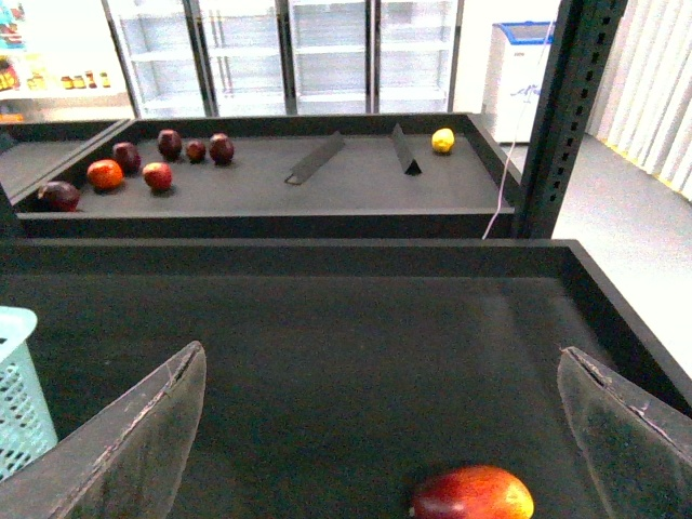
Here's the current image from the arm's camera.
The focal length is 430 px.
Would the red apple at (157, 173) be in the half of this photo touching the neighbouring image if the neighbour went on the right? No.
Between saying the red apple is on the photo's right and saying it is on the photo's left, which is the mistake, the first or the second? The first.
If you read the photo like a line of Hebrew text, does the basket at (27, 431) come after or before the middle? After.
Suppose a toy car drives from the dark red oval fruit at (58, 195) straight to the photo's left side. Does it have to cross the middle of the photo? No.
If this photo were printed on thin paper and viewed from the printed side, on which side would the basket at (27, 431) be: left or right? Left.
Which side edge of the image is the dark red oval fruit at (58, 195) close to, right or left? Left.
